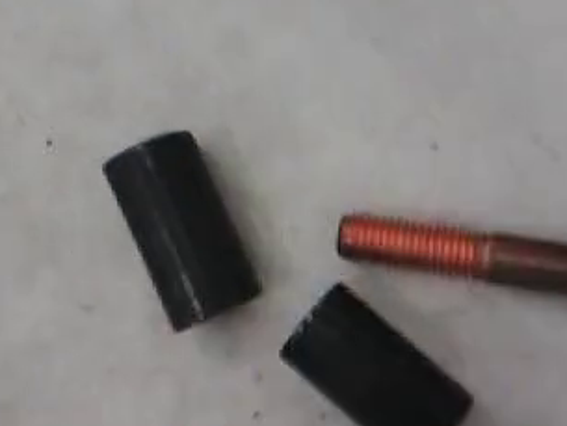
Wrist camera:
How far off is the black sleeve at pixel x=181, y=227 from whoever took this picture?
15.7 cm
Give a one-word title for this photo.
Hardware
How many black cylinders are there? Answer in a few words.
Two black cylinders
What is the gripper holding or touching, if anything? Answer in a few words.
Nothing, no gripper in view
